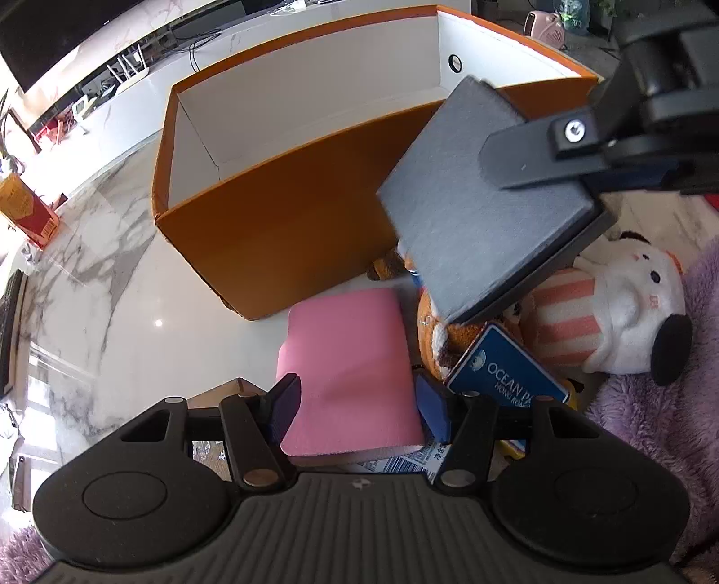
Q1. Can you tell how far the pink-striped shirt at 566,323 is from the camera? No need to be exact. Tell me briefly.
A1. It's about 15 cm away.

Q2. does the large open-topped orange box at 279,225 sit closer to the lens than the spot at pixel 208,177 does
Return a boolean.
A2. True

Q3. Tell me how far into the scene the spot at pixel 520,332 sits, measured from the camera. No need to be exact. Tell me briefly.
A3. Approximately 16 cm.

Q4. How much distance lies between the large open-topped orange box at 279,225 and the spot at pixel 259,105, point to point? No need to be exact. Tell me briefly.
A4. Just about 22 cm.

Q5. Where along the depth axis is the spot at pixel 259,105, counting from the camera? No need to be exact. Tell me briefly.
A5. Somewhere near 30 cm.

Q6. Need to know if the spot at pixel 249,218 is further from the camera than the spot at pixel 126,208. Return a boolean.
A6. False

